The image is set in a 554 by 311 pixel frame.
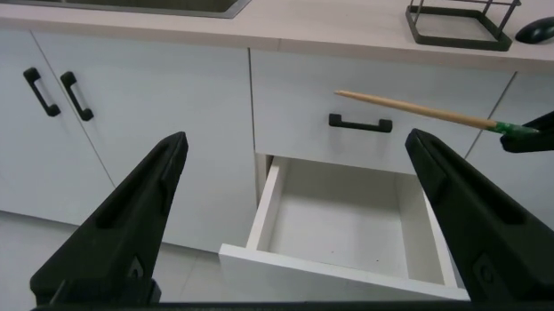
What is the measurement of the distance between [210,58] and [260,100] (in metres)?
0.107

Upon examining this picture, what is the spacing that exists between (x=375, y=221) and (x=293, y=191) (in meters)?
0.210

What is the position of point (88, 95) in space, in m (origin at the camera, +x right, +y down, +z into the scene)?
(-0.371, -0.118, 0.568)

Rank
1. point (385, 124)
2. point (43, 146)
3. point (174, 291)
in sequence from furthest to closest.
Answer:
1. point (174, 291)
2. point (43, 146)
3. point (385, 124)

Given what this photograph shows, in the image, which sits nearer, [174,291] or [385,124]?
[385,124]

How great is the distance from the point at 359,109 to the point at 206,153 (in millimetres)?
320

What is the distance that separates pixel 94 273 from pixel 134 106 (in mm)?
564

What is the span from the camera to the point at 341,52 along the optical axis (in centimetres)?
40.8

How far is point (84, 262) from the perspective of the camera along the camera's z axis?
2.64 inches

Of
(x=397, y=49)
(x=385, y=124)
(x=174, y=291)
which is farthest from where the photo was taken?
(x=174, y=291)

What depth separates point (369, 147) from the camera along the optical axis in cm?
52.4

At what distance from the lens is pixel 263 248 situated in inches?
21.61

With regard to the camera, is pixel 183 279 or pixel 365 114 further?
pixel 183 279

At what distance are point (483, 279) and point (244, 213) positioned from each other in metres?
0.658

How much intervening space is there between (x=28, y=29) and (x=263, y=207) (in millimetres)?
499

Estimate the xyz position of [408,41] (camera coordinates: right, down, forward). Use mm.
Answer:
(188, -163, 411)

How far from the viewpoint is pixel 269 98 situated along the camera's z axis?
496 millimetres

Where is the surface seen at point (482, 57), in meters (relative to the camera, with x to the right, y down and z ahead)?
(0.272, -0.130, 0.379)

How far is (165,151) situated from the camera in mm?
112

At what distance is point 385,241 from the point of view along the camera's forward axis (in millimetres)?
640

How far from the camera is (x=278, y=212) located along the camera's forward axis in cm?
68.5

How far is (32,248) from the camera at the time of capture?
3.183 feet

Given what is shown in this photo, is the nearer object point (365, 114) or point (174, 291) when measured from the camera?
point (365, 114)
